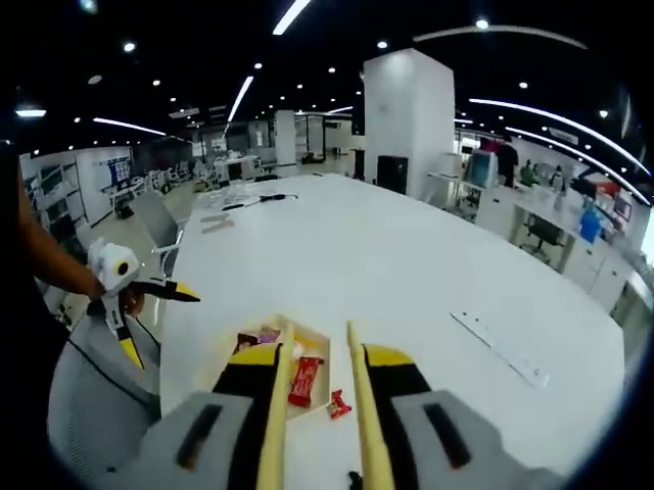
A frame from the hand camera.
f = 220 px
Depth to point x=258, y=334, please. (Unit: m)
About 0.350 m
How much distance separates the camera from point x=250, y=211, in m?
About 0.967 m
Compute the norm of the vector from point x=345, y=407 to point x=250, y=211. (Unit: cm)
About 91.2 cm
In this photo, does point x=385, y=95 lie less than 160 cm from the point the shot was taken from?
Nope
